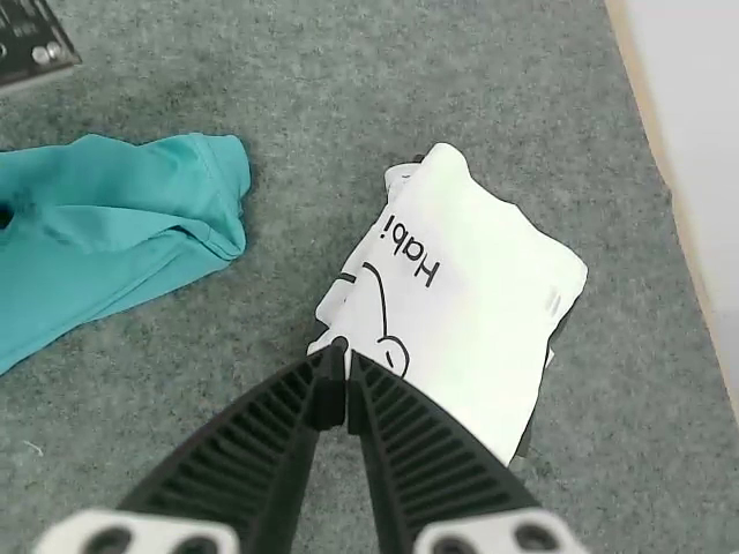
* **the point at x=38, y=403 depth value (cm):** 28.4
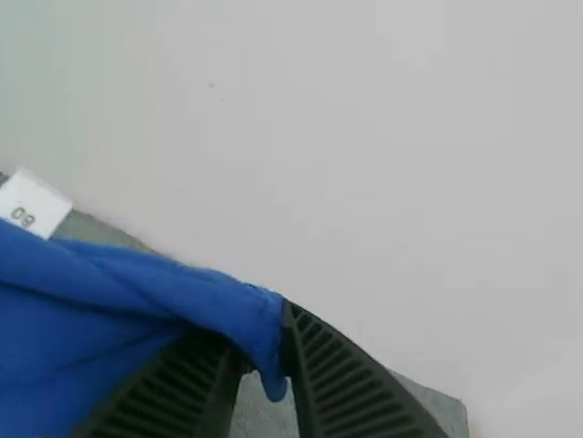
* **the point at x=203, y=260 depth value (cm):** 40.1
